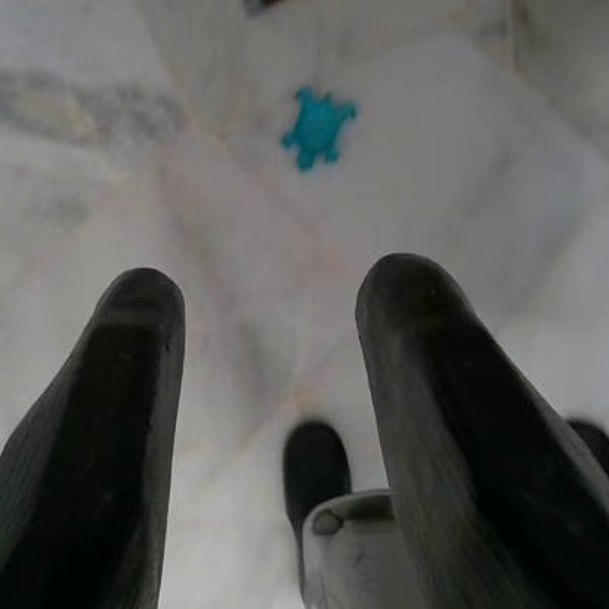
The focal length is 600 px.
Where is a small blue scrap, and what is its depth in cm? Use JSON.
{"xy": [320, 129], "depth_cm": 68.3}
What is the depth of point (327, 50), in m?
0.70
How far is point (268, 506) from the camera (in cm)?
64.4
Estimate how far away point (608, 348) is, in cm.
64.1
